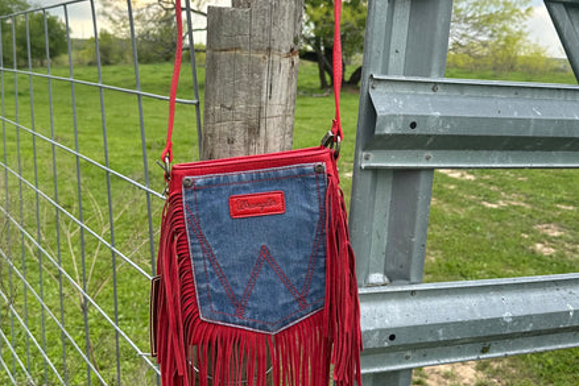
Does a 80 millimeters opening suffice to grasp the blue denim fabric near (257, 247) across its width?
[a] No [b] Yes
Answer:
[a]
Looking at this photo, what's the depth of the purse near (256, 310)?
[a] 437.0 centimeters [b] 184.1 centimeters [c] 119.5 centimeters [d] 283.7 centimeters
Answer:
[c]
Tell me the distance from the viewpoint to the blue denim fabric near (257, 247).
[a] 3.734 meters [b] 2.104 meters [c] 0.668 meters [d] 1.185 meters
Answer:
[d]
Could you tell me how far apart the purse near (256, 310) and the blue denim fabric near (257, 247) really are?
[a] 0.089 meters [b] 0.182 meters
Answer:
[a]
